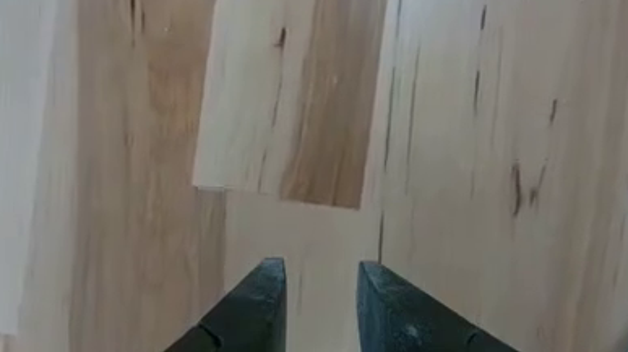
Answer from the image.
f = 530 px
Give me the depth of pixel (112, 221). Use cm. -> 13.6 centimeters
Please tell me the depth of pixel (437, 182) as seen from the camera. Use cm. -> 13.1 centimeters
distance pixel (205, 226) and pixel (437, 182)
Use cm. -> 5.9 centimeters
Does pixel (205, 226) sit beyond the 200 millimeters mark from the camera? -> no
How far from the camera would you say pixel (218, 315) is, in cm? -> 7.8 centimeters
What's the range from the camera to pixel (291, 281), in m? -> 0.132 meters
